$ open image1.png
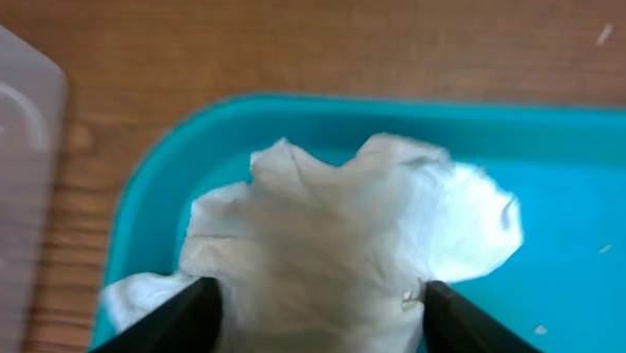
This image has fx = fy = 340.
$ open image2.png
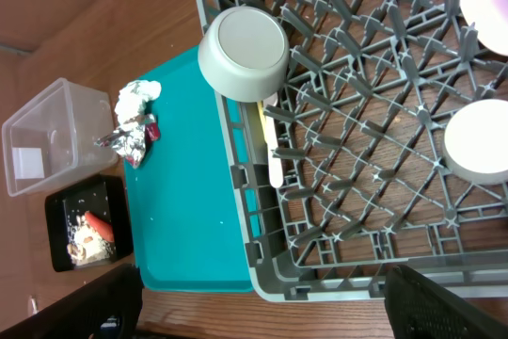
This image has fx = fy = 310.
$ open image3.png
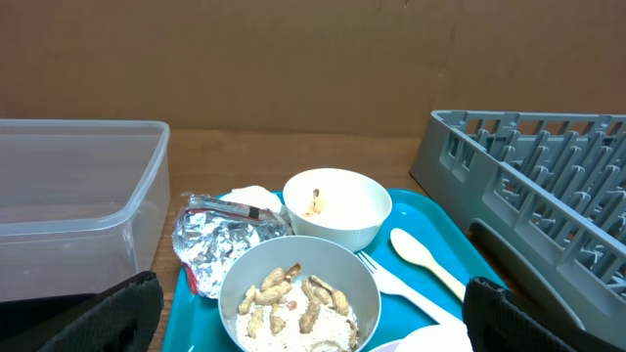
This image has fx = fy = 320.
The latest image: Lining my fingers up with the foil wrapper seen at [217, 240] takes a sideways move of 8.7 centimetres left.
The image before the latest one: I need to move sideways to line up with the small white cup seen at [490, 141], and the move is 17.3 centimetres right.
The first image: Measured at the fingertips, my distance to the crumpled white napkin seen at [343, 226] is 2.1 centimetres.
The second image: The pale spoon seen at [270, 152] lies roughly 32.2 centimetres from the fingertips.
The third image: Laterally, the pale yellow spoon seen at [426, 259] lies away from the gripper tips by 11.8 centimetres right.
